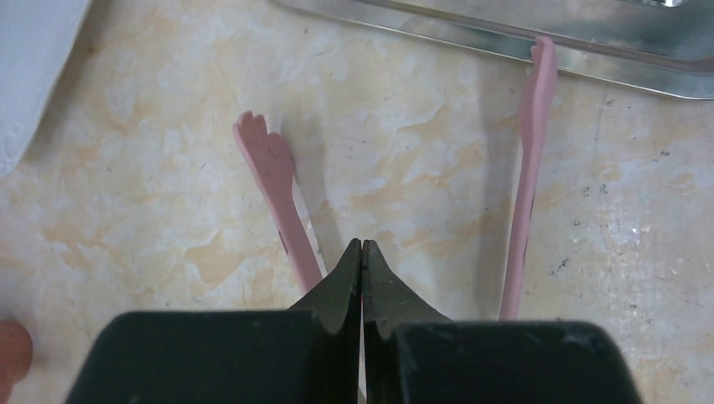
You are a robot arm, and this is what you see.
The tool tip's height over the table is 4.4 cm.
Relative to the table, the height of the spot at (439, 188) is 0.0 cm.
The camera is 18.8 cm above the table.
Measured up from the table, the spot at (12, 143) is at 1.6 cm.
